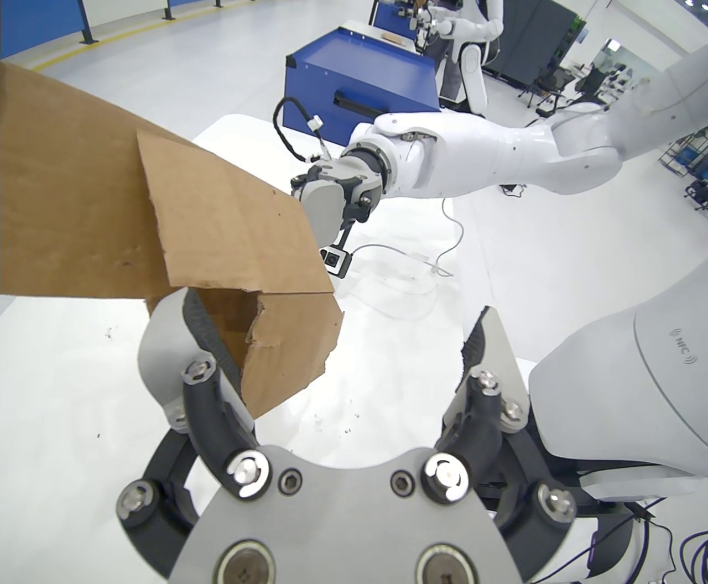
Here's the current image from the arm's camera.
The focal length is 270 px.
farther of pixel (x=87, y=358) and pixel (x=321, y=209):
Pixel (x=87, y=358).
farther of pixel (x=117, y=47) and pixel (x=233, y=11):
Pixel (x=233, y=11).
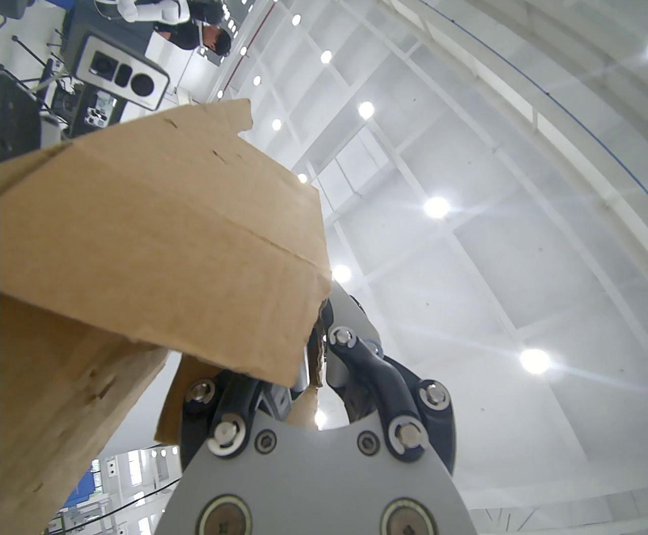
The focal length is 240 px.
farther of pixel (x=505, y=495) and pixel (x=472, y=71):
Pixel (x=472, y=71).
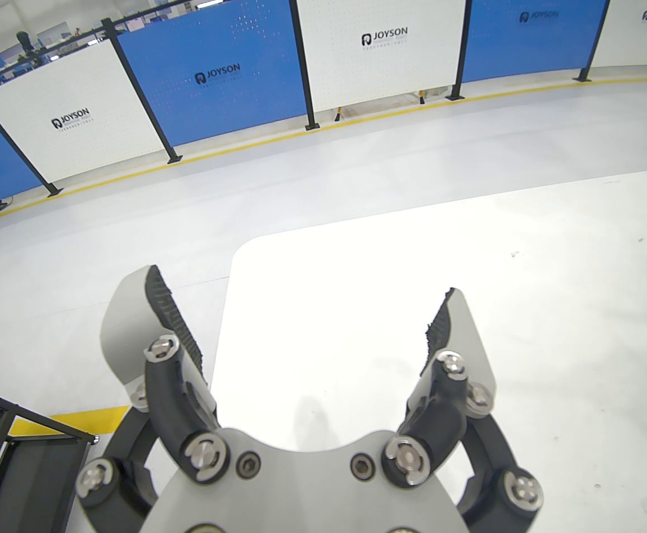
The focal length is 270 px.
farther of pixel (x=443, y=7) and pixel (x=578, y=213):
Pixel (x=443, y=7).
